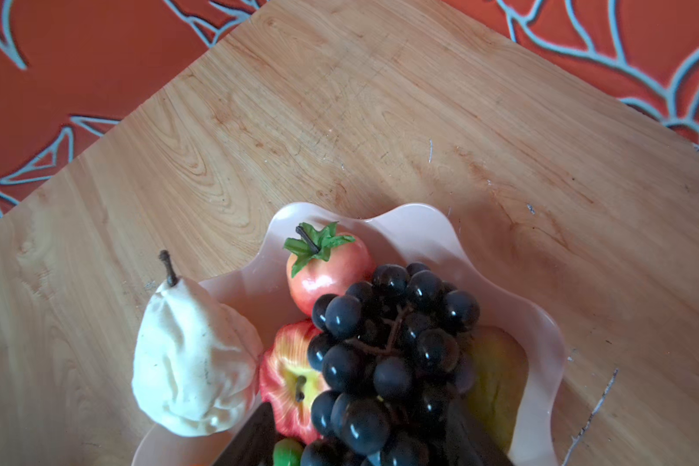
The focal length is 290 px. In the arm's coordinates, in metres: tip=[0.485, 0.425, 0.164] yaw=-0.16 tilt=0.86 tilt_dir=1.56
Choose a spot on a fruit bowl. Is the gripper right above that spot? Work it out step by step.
Fruit bowl: at (409, 234)
Spot straight below the gripper: (369, 413)
Error right in the image ≈ 0.017 m
Error up in the image ≈ 0.100 m
Image right, in the arm's axes = (cos(yaw), sin(yaw)) = (cos(-0.16), sin(-0.16)) = (0.987, -0.159)
Image up, in the arm's axes = (-sin(yaw), cos(yaw)) = (0.159, 0.987)
Move = error right × image right + error up × image up = 0.017 × (0.987, -0.159) + 0.100 × (0.159, 0.987) = (0.033, 0.096) m
Target = tip + move = (0.485, 0.425) + (0.033, 0.096) = (0.518, 0.521) m
Length of the move = √(0.033² + 0.096²) = 0.102 m
Lined up (within 0.02 m)? 0.102 ≥ 0.02, so no
